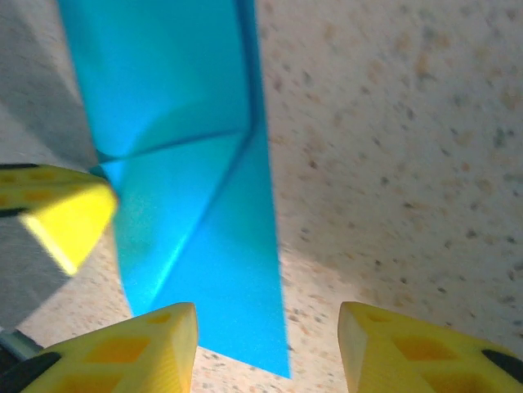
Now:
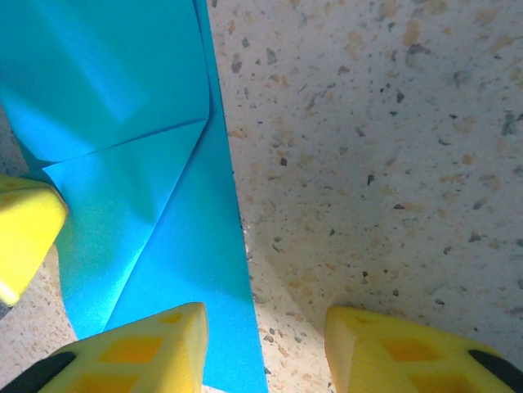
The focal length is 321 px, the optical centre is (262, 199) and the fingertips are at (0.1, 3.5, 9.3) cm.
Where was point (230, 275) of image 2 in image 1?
[262, 260]
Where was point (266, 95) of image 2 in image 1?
[302, 109]
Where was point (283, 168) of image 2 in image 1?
[313, 170]
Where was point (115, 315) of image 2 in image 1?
[162, 294]
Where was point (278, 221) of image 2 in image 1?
[306, 214]
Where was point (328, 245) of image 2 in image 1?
[347, 236]
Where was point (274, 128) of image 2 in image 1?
[307, 136]
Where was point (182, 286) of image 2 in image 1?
[222, 269]
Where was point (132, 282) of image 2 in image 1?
[180, 264]
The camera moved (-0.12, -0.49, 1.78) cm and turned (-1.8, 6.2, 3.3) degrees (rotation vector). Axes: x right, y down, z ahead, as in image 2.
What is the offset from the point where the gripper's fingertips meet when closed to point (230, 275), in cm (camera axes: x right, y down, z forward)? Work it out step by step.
Same point in image 1: (262, 260)
Lens distortion: small
With the camera's turn undone = (262, 260) rotated by (1.8, -6.2, -3.3) degrees = (230, 251)
Shift in y = 251 - 275 = -24 px
Pixels from centre = 251 - 199 = 52 px
Depth = (focal length × move down - pixels from centre × move ahead) / shift = (321 × (-0.49) - 52 × 1.78) / (-24) = (-157.29 - 92.56) / (-24) = -249.85 / (-24) = 10.4 cm
Right of the camera = (x - centre x) × depth / focal length = (230 - 262) × 10.4 / 321 = -1.0 cm
Down from the camera = (y - centre y) × depth / focal length = (275 - 199) × 10.4 / 321 = 2.5 cm
From the fingertips = (right, down, depth) - fingertips = (-1.0, 2.5, 10.4) - (0.1, 3.5, 9.3) = (-1.1, -1.0, 1.1) cm
Between the fingers? maybe
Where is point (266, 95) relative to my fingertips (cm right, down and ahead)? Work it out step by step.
Same point in image 1: (302, 109)
Lens distortion: small
With the camera's turn undone = (302, 109) rotated by (1.8, -6.2, -3.3) degrees = (262, 97)
Shift in x = 262 - 266 = -4 px, too small to triangulate
Depth ≈ 8.0 cm
Right of the camera = (x - centre x) × depth / focal length = (266 - 262) × 8.0 / 321 = 0.1 cm
Down from the camera = (y - centre y) × depth / focal length = (95 - 199) × 8.0 / 321 = -2.6 cm
From the fingertips = (right, down, depth) - fingertips = (0.1, -2.6, 8.0) - (0.1, 3.5, 9.3) = (0.0, -6.1, -1.3) cm
Between the fingers? no
